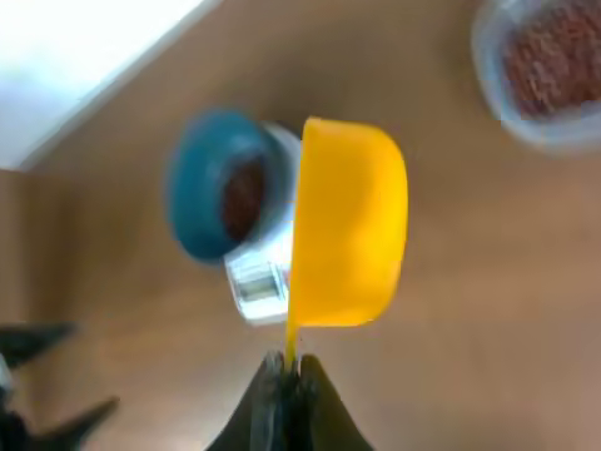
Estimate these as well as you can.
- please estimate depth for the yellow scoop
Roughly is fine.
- 10 centimetres.
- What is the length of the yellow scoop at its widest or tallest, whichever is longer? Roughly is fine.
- 5 centimetres.
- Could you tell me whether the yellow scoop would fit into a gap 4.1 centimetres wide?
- Yep.
